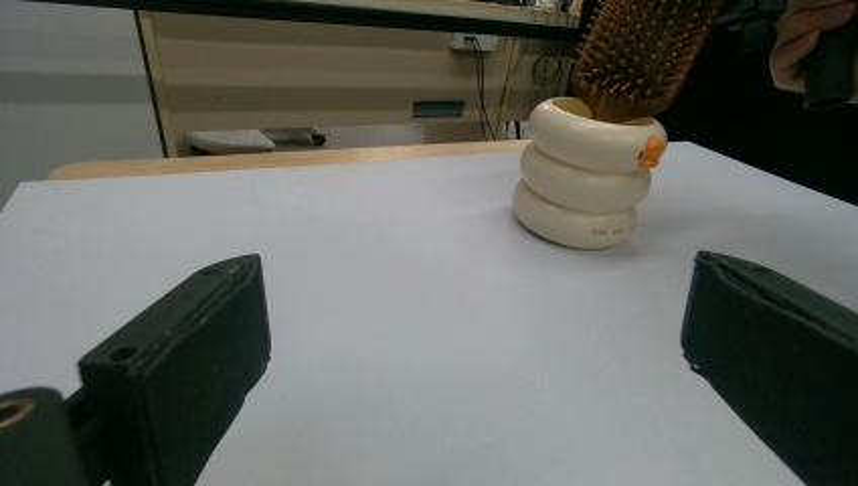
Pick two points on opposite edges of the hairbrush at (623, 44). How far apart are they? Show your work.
Actual span ≈ 8.0 cm
Opposite edges: (587, 28), (687, 72)
Span in the image = √((687 − 587)² + (72 − 28)²) = 109 px
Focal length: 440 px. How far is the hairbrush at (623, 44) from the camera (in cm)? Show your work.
Distance from the camera = focal length × actual span / span in the image = 440 × 8.0 / 109 = 32.3 cm
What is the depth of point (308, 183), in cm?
39.7
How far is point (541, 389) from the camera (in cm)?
22.1
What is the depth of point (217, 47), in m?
1.219
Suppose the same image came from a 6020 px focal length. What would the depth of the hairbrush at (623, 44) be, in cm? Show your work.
Distance from the camera = focal length × actual span / span in the image = 6020 × 8.0 / 109 = 441.8 cm
